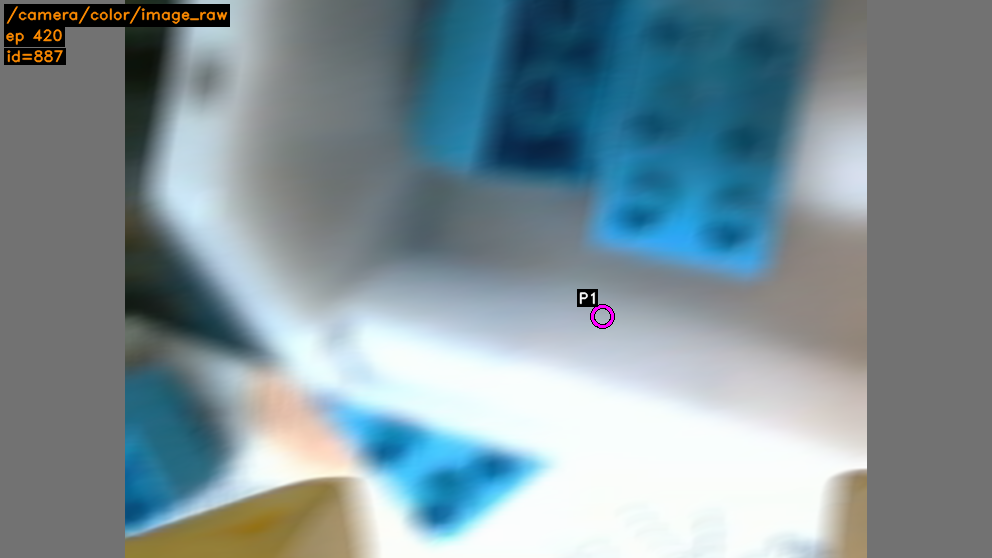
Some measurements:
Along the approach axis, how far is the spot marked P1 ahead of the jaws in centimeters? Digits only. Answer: 6.7
